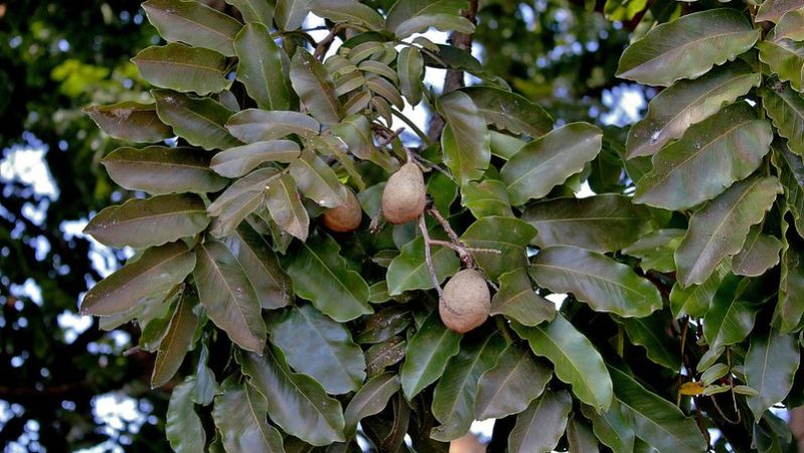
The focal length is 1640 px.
<question>Find the depth of the point at (463, 270). Measure in centimetres. No need to be exact.</question>
<answer>141 centimeters</answer>
<question>Find the depth of the brown fruit at (405, 194). Measure in centimetres. No need to be exact.</question>
<answer>139 centimeters</answer>
<question>Find the depth of the leaf at (687, 47). Measure in centimetres. No need to be exact.</question>
<answer>141 centimeters</answer>
<question>Find the depth of the seed pod at (465, 301). Measure in centimetres. No need to be exact.</question>
<answer>138 centimeters</answer>
<question>Find the depth of the point at (476, 122). Measure in centimetres. No need to be exact.</question>
<answer>150 centimeters</answer>
<question>Find the depth of the point at (587, 230). Measure in centimetres. No need to be exact.</question>
<answer>146 centimeters</answer>
<question>The brown fruit at (405, 194) and the point at (587, 230): distance? Measure in centimetres. No need to be exact.</question>
<answer>18 centimeters</answer>
